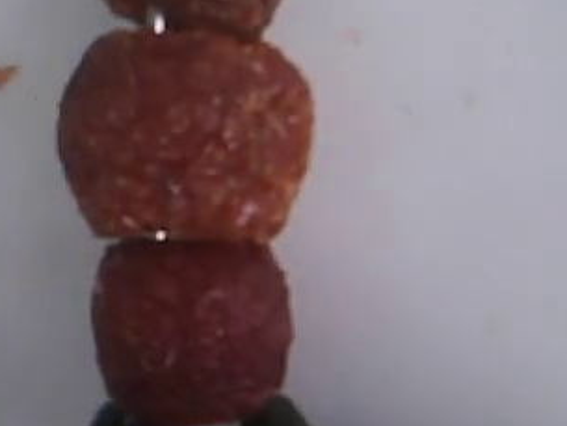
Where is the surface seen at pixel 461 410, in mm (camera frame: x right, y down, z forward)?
(22, 25, 119)

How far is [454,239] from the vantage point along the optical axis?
0.375ft

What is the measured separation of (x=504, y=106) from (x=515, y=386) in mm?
34

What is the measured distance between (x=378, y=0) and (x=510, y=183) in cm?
2.6

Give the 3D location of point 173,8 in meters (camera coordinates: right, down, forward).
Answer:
(-0.012, -0.021, 0.096)

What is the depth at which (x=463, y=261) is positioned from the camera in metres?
0.115

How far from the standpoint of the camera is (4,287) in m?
0.150

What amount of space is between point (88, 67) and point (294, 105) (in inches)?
0.91

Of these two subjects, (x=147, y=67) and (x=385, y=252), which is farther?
(x=385, y=252)

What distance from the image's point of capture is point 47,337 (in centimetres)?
14.8

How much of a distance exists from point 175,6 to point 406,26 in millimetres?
30

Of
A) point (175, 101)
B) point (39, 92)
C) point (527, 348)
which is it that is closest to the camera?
point (175, 101)

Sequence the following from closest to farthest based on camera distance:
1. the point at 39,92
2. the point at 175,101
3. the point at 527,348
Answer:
the point at 175,101, the point at 527,348, the point at 39,92

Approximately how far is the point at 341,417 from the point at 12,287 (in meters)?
0.059

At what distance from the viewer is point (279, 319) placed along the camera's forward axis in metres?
0.103

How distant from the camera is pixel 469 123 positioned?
110 millimetres

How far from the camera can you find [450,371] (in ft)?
0.389

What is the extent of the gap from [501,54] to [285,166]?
0.028 m

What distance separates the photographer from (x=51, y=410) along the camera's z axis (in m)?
0.151

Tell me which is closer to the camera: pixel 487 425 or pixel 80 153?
pixel 80 153

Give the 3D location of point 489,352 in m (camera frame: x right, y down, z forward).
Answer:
(0.025, 0.017, 0.116)

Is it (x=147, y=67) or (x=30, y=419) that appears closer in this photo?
(x=147, y=67)

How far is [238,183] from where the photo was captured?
9.6 centimetres
